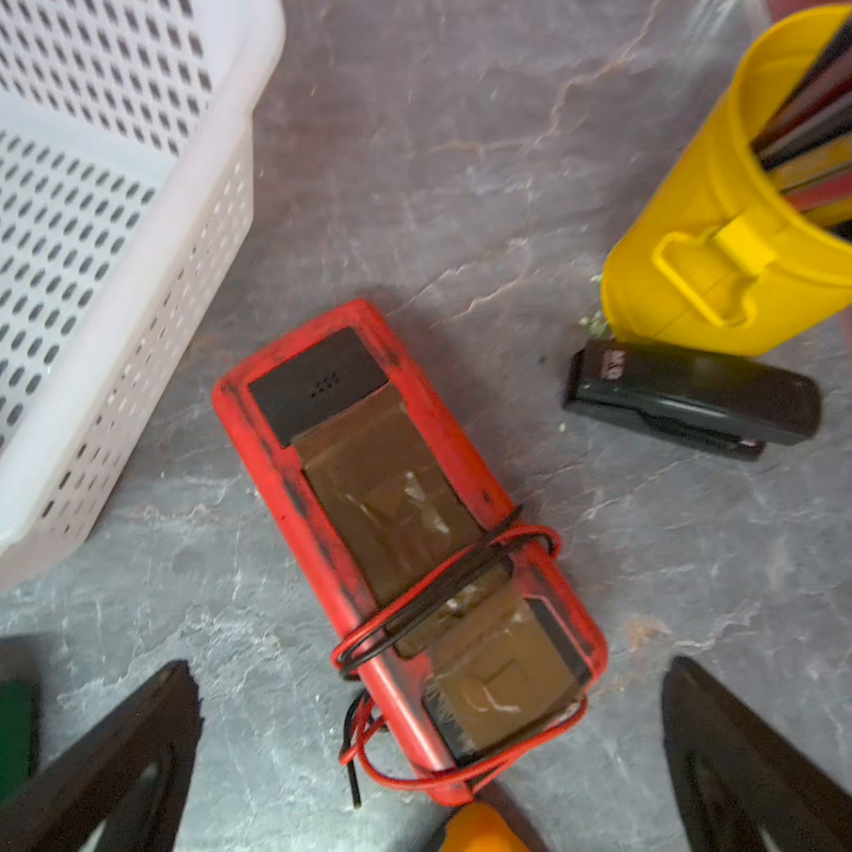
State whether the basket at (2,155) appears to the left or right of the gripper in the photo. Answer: left
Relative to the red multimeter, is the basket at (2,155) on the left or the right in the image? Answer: left
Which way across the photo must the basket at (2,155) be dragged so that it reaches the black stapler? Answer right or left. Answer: right
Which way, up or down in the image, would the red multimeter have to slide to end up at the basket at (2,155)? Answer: up
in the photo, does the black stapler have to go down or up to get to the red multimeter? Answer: down
